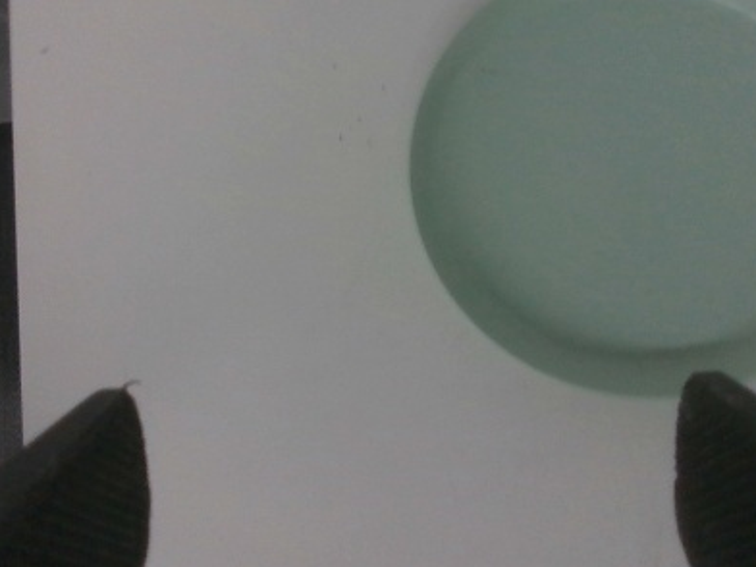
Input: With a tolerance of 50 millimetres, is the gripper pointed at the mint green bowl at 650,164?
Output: No
